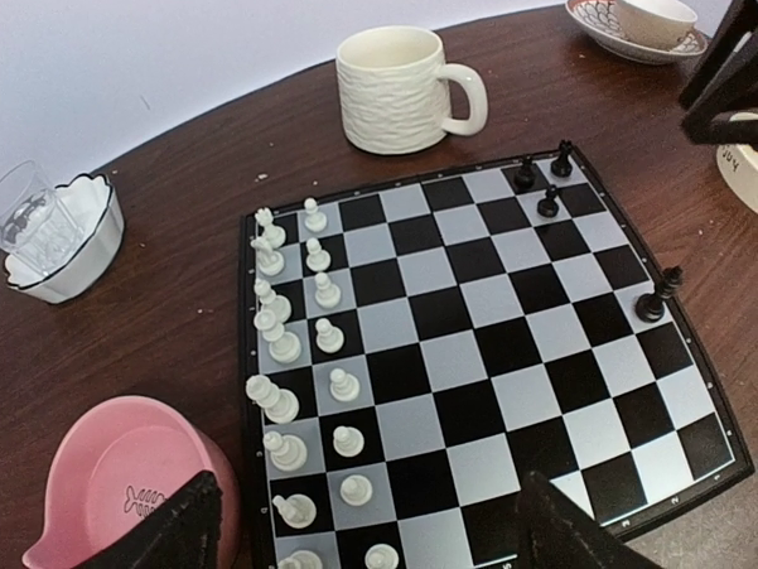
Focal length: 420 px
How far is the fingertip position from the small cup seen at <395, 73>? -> 11.4in.
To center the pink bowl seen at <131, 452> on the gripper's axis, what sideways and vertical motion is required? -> 6.0in to the left / 4.3in down.
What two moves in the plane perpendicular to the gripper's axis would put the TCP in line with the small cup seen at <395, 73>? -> 0.7in to the right / 4.2in up.
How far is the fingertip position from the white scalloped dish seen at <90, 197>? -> 16.2in.
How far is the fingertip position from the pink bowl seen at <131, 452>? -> 8.3in.
